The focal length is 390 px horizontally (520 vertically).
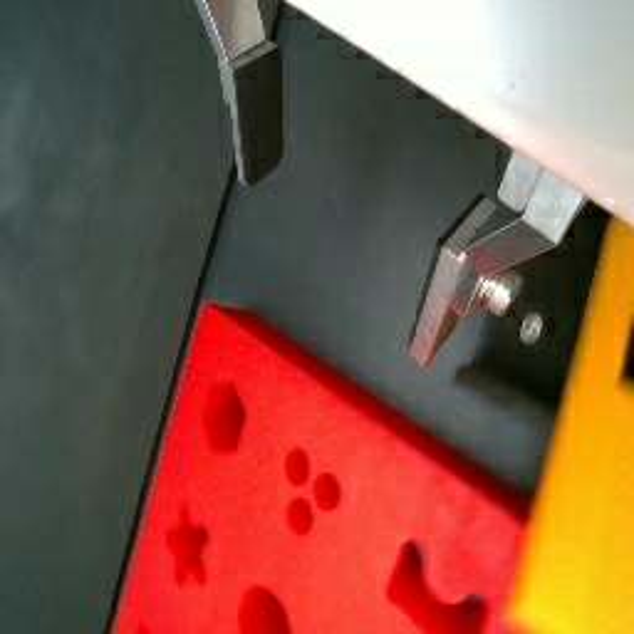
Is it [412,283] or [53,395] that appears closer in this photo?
[412,283]

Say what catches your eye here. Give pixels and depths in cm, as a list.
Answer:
- peg (583, 447): 13.7 cm

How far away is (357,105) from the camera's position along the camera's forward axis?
10.64 inches

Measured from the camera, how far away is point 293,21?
0.981 ft

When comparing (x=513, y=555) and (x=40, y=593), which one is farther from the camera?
(x=40, y=593)

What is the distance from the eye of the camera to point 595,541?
0.408ft

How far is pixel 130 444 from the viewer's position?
0.33 metres

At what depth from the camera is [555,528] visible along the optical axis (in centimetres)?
12.8

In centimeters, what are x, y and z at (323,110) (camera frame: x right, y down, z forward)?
(1.0, -11.5, 28.3)

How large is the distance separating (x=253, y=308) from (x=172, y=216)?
0.08 m

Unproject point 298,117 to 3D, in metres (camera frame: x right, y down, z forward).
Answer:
(-0.008, -0.115, 0.292)

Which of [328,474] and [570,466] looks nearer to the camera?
[570,466]

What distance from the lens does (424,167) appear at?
24.6 cm

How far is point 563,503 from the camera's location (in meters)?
0.13

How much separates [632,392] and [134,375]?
31.7 cm

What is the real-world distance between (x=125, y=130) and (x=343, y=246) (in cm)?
17.2

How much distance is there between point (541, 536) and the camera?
128 mm

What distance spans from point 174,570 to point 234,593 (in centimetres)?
5.0
